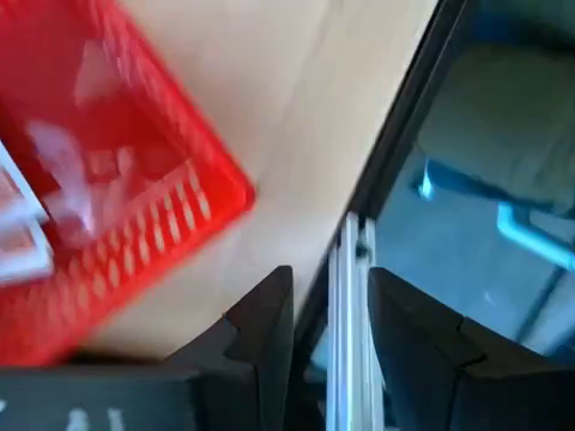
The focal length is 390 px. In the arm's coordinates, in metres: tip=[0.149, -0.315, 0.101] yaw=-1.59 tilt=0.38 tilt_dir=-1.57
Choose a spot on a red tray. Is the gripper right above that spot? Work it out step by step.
Red tray: pixel (12, 42)
Where the gripper would land: (250, 197)
Gap right in the picture ≈ -0.088 m
Gap up in the picture ≈ 0.070 m
Picture right, in the arm's axes = (cos(yaw), sin(yaw)) = (cos(-1.59), sin(-1.59)) = (-0.019, -1.000)
Picture up, in the arm's axes = (-sin(yaw), cos(yaw)) = (1.000, -0.019)
Move = gap right * picture right + gap up * picture up = -0.088 * (-0.019, -1.000) + 0.070 * (1.000, -0.019) = (0.072, 0.087) m
Target = tip + move = (0.149, -0.315) + (0.072, 0.087) = (0.221, -0.228) m
Length of the move = sqrt(0.072^2 + 0.087^2) = 0.113 m
Lined up (within 0.02 m)? 0.113 >= 0.02, so no
